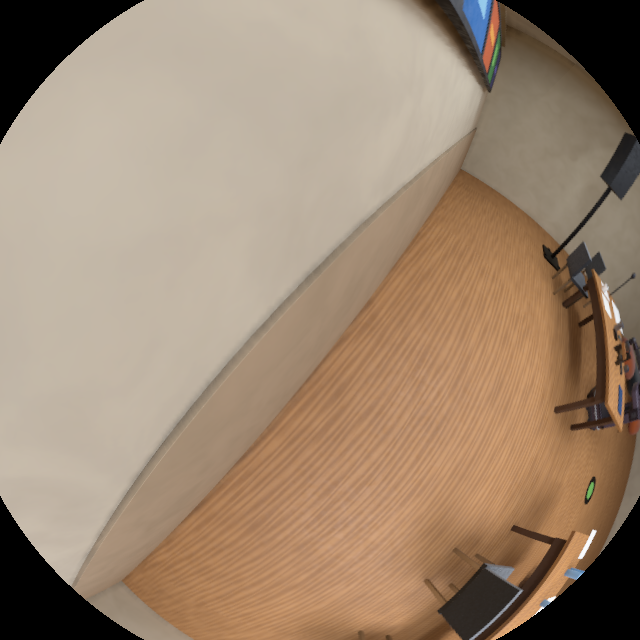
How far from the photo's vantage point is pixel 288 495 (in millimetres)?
1102

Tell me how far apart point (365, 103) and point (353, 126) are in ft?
0.21

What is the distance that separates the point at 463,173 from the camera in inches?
114.73

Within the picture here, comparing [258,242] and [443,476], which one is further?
[443,476]

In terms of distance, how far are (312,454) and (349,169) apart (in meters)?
1.46

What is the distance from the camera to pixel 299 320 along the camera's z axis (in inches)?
25.56

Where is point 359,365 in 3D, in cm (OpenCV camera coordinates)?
(27.2, 31.4, 148.0)

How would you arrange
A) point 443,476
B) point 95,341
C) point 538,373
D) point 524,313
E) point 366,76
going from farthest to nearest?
point 524,313 → point 538,373 → point 443,476 → point 366,76 → point 95,341

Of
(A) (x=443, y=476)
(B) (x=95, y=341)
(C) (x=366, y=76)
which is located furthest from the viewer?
(A) (x=443, y=476)

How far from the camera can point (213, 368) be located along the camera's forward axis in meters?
0.44

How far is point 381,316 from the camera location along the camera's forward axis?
5.370ft

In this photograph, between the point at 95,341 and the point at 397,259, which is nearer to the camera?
the point at 95,341

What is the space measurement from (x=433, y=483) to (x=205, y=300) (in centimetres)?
172.4

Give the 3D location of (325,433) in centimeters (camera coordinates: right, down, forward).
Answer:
(3.5, 73.1, 128.9)

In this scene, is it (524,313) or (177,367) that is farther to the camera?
(524,313)

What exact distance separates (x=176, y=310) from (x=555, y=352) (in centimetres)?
317.8

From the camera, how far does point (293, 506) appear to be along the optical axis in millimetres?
1067

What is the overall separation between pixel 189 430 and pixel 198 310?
337 millimetres

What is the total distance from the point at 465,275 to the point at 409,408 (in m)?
1.43

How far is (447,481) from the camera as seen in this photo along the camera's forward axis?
1095 millimetres

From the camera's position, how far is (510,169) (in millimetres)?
2247

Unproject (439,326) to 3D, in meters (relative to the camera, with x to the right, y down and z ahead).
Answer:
(0.968, 0.053, 1.603)

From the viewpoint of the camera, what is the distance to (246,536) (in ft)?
3.06
